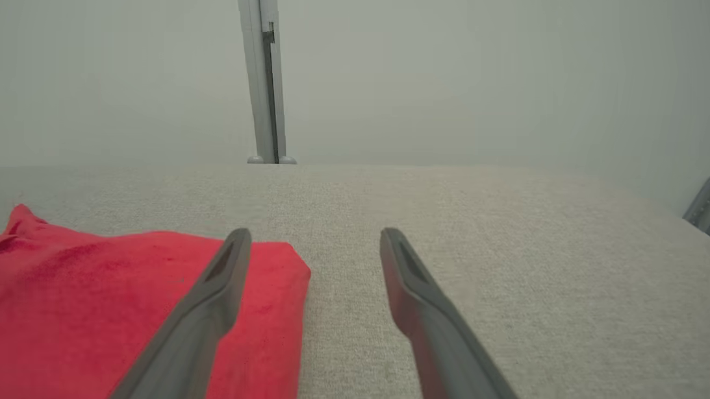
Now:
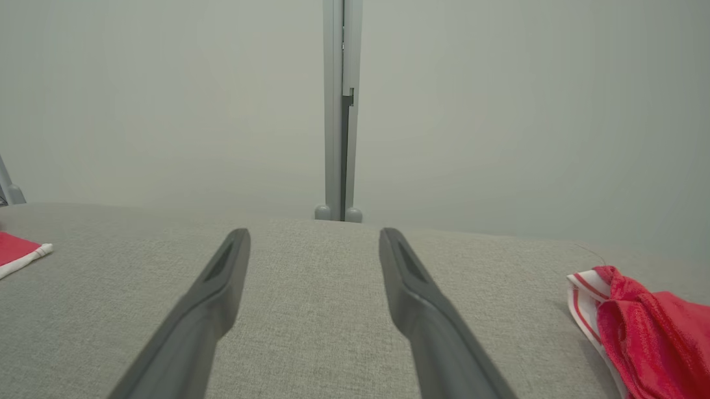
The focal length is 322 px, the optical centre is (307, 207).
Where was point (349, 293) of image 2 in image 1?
[254, 223]
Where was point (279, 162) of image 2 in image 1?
[202, 109]
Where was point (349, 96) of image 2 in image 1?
[269, 32]
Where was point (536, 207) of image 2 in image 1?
[460, 139]
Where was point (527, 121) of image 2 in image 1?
[448, 50]
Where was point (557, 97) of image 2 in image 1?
[476, 23]
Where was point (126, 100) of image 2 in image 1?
[15, 47]
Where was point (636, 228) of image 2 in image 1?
[549, 152]
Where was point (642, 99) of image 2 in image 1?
[554, 22]
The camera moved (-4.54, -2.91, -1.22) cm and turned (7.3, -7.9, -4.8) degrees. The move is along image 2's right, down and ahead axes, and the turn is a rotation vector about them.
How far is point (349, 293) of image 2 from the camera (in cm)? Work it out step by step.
Same point in image 1: (254, 223)
Lens distortion: small
Without the rotation = (254, 223) rotated by (-7.3, 7.9, 4.8) degrees = (296, 261)
Disparity in x = 296 - 349 = -53 px
Pixels from centre = 296 - 307 = -11 px
Depth = (focal length × move right - pixels from centre × move ahead) / disparity = (322 × (-4.54) - (-11) × (-1.22)) / (-53) = (-1461.88 - 13.42) / (-53) = -1475.3 / (-53) = 27.8 cm
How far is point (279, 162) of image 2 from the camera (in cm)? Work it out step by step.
Same point in image 1: (202, 109)
Lens distortion: small
Without the rotation = (202, 109) rotated by (-7.3, 7.9, 4.8) degrees = (258, 149)
Disparity in x = 258 - 279 = -21 px
Pixels from centre = 258 - 307 = -49 px
Depth = (focal length × move right - pixels from centre × move ahead) / disparity = (322 × (-4.54) - (-49) × (-1.22)) / (-21) = (-1461.88 - 59.78) / (-21) = -1521.66 / (-21) = 72.5 cm
